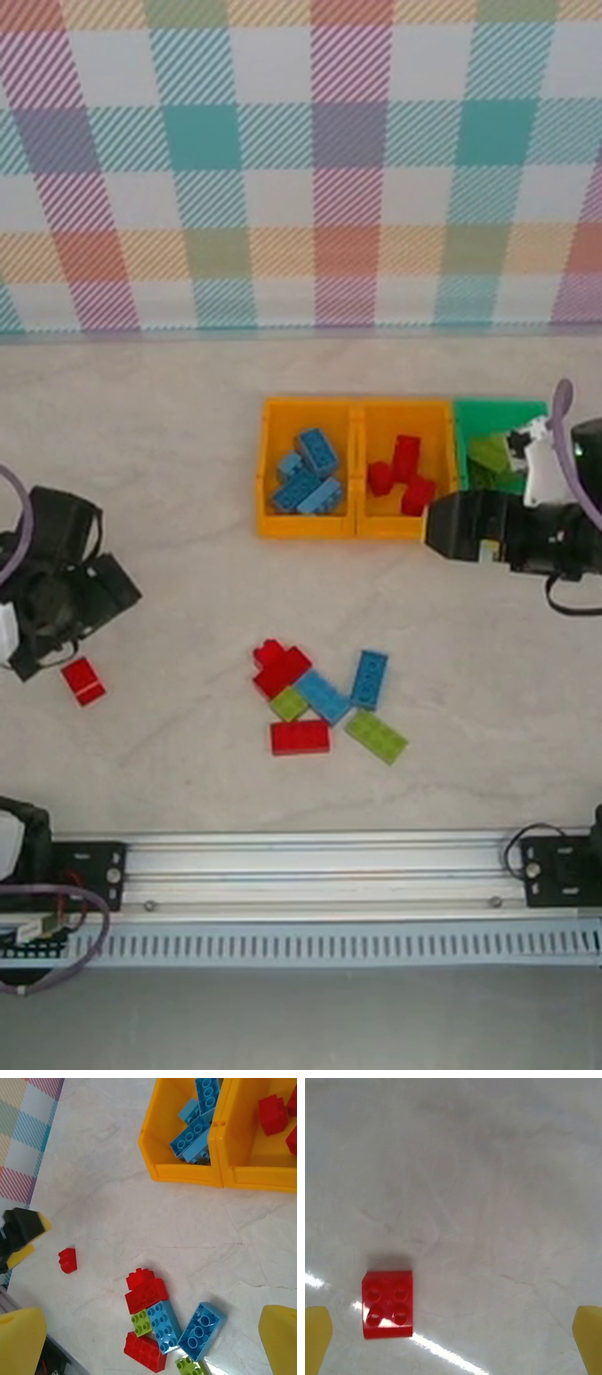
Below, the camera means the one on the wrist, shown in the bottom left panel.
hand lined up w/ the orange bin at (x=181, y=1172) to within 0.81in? nope
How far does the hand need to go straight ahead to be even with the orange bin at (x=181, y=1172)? The orange bin at (x=181, y=1172) is 10.4in ahead.
